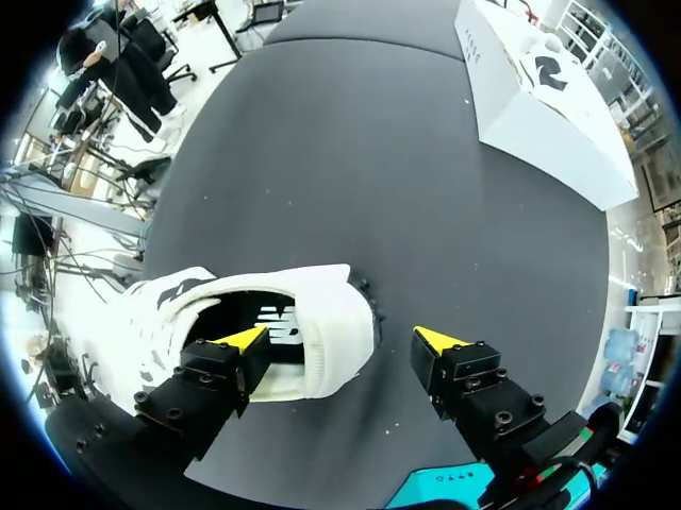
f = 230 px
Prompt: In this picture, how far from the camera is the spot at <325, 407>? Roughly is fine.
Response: The camera is 18 cm from the spot at <325, 407>.

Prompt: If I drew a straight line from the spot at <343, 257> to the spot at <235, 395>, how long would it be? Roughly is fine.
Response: approx 15 cm

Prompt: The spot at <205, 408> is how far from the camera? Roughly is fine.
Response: The depth is 4 cm.

